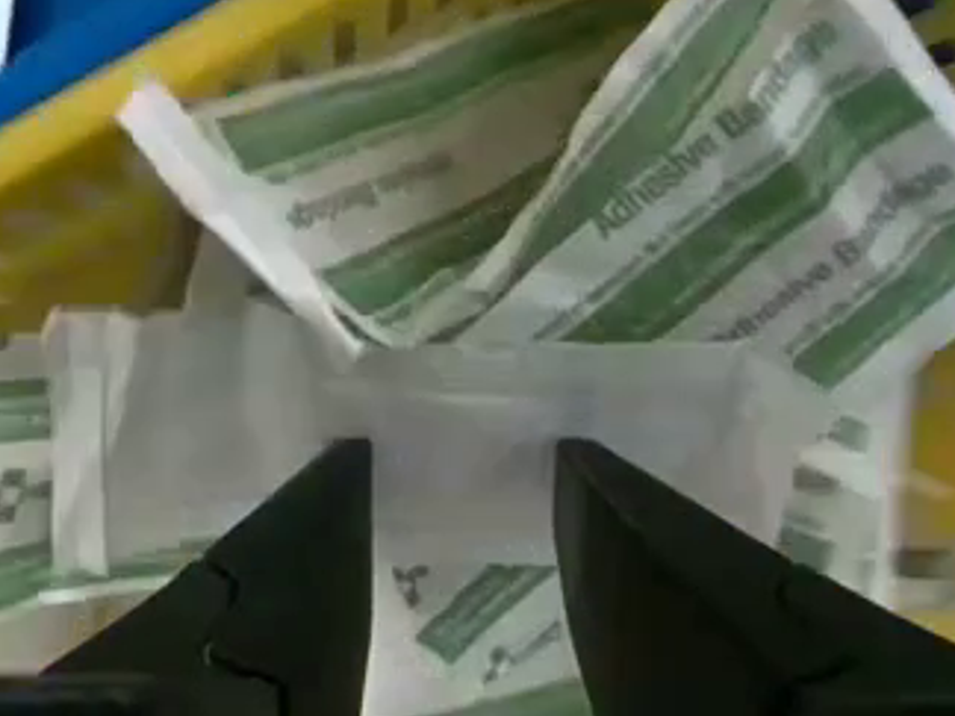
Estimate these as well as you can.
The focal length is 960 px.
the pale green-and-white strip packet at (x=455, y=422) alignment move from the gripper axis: 0.001 m to the left; 0.010 m up.
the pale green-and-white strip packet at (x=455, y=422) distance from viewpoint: 0.104 m.
